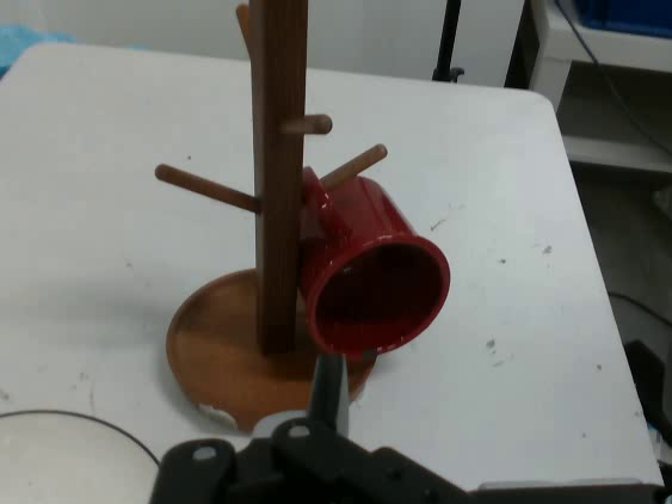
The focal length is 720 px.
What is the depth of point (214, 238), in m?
0.61
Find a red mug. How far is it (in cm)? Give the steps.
Location: (375, 281)
Endpoints: (374, 182), (374, 354)
Apparent size = 354 - 182 = 172 px
Actual size ≈ 11.7 cm
Depth = focal length · actual size / apparent size = 720 · 11.7 / 172 = 49.0 cm
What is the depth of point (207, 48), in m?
1.22
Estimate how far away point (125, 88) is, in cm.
75.0
